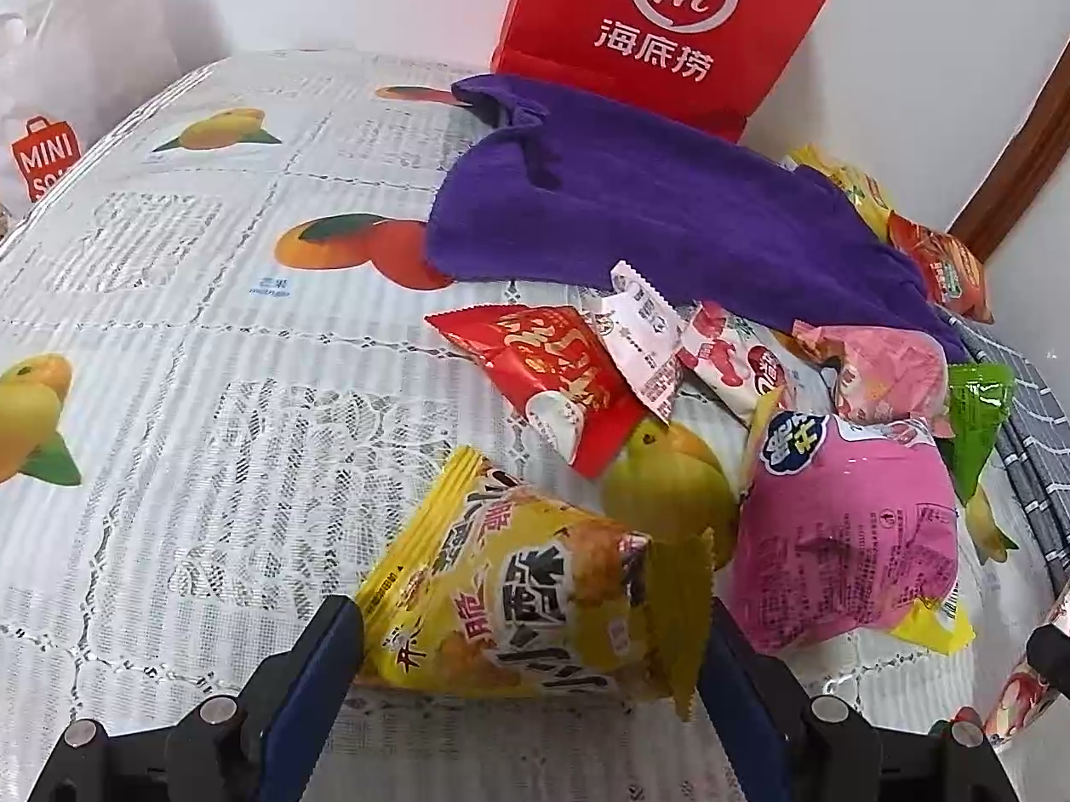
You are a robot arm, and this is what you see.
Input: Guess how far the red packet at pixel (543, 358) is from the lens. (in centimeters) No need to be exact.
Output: 17 cm
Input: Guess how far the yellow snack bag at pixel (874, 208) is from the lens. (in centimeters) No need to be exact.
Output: 42 cm
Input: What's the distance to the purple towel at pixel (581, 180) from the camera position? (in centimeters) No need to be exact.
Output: 29 cm
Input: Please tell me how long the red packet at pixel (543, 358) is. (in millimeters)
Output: 66 mm
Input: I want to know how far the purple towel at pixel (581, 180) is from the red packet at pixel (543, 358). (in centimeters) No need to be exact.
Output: 19 cm
